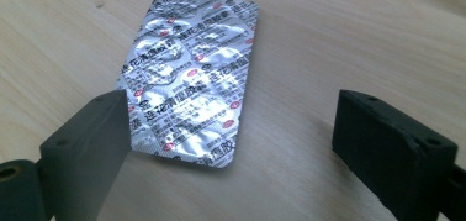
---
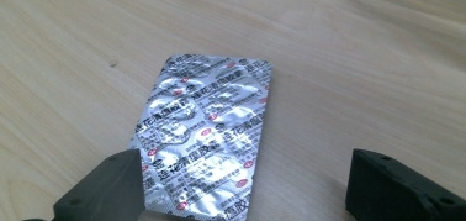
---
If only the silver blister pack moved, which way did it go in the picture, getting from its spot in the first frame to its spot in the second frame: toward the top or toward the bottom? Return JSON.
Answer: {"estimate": "toward the bottom"}
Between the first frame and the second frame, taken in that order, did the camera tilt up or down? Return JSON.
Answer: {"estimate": "up"}
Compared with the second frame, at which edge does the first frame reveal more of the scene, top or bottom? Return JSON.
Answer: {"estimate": "bottom"}
